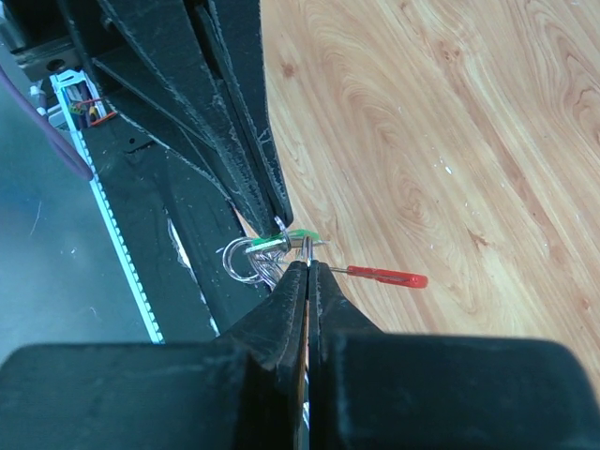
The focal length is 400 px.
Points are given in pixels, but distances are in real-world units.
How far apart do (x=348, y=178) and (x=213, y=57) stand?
0.31 meters

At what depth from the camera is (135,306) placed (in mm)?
415

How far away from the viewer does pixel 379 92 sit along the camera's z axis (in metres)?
0.41

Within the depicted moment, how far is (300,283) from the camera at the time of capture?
0.12 m

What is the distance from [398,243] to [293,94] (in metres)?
0.19

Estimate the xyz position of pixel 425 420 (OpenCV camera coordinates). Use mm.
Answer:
(9, 15, 30)

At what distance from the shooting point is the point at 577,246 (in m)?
0.37

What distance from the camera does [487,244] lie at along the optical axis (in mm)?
383

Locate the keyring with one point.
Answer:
(267, 247)

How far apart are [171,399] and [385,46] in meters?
0.45

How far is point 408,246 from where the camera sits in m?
0.39

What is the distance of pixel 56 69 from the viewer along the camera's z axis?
0.455ft

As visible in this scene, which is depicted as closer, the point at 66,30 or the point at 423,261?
the point at 66,30

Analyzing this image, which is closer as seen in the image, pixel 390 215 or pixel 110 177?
pixel 390 215

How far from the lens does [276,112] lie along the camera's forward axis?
0.43 metres

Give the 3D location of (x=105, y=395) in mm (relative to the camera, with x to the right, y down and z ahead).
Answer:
(-15, 13, 32)

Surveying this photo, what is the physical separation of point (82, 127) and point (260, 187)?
15.93 inches
